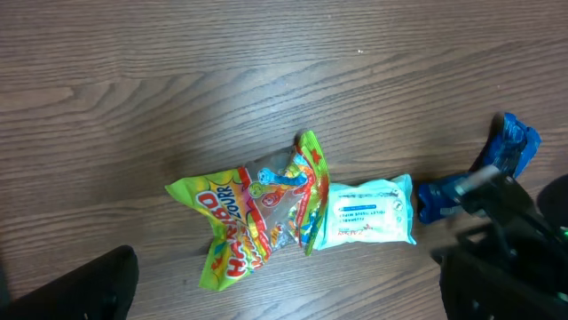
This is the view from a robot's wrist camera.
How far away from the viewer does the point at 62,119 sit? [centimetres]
28.8 cm

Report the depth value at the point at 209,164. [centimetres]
32.2 cm

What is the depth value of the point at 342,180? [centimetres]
35.5 cm

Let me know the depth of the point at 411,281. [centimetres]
39.4 cm

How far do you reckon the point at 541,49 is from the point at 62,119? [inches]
23.2 in

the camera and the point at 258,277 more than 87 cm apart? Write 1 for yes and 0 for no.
0

